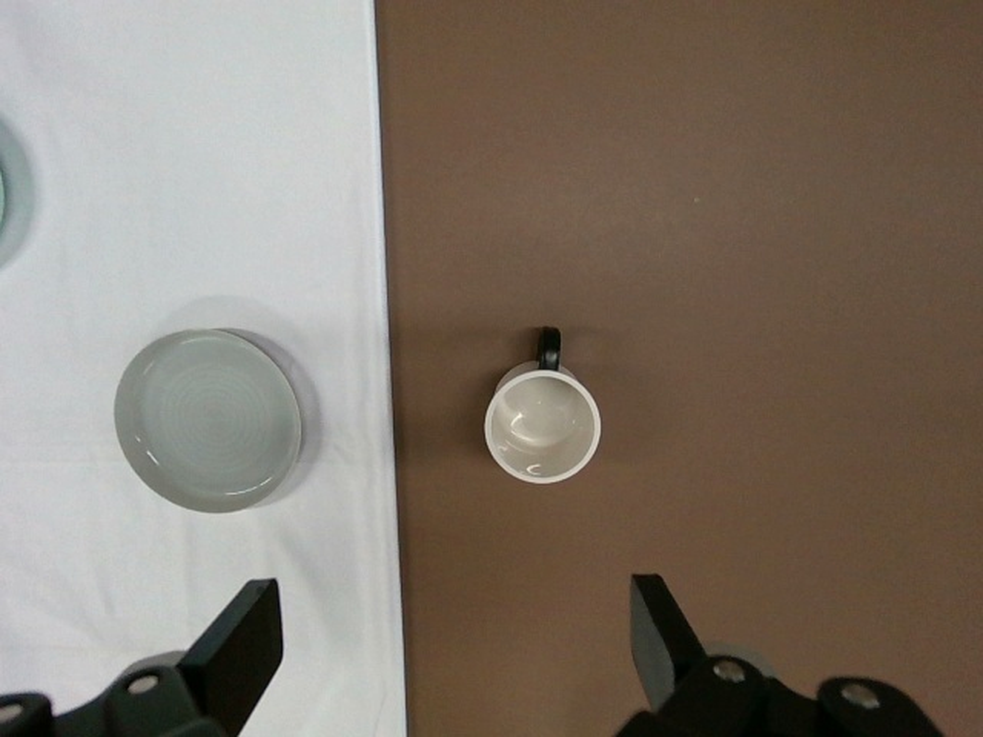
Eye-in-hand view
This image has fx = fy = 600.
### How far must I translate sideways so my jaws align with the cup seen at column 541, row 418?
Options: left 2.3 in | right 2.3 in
right 2.3 in

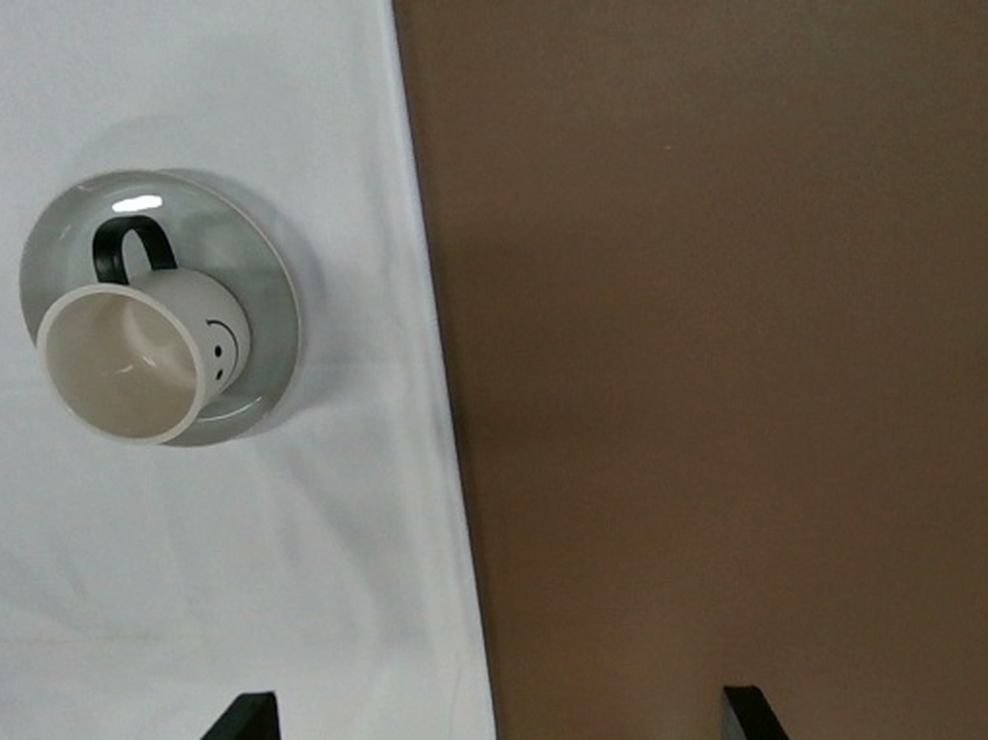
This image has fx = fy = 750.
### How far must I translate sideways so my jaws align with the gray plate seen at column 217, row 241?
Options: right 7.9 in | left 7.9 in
left 7.9 in

